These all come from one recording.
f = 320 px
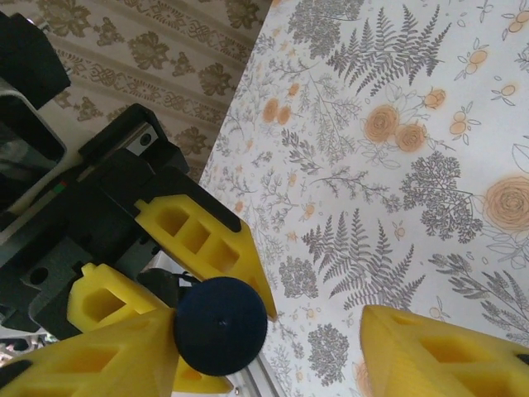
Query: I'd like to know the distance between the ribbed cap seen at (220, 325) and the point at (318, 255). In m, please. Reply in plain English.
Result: The estimated distance from the point at (318, 255) to the ribbed cap seen at (220, 325) is 0.303m.
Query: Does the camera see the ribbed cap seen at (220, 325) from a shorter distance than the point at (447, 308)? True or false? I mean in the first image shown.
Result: true
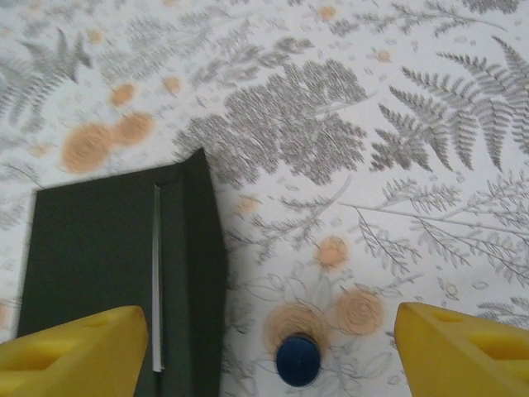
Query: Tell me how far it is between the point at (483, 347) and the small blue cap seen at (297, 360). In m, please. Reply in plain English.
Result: distance from the point at (483, 347) to the small blue cap seen at (297, 360) is roughly 0.116m
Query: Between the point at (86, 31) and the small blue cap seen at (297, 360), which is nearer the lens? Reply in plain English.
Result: In the comparison between the small blue cap seen at (297, 360) and the point at (86, 31), the closer to the camera is the small blue cap seen at (297, 360).
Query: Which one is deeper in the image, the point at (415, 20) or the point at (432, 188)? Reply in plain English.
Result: As for the point at (432, 188) and the point at (415, 20), the farther away is the point at (415, 20).
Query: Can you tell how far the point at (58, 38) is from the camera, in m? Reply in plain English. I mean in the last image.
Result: Along the camera's viewing axis, the point at (58, 38) is 0.315m out.
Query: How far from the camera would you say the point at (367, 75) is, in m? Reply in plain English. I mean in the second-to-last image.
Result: The z-distance from the camera to the point at (367, 75) is 0.363m.
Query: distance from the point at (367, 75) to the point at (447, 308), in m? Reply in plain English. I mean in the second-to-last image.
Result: The point at (367, 75) and the point at (447, 308) sit about 0.253m from each other.
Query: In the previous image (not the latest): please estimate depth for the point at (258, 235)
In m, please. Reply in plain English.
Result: Judging by eye, the point at (258, 235) is 0.478m from the camera.
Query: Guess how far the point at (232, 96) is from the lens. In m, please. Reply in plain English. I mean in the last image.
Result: From where the picture was taken, the point at (232, 96) is about 0.262m away.
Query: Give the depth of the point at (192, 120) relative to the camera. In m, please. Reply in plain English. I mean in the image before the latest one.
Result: The distance between the lens and the point at (192, 120) is 0.692m.
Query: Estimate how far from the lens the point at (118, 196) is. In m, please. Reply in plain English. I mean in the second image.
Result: The camera is separated from the point at (118, 196) by 0.245m.
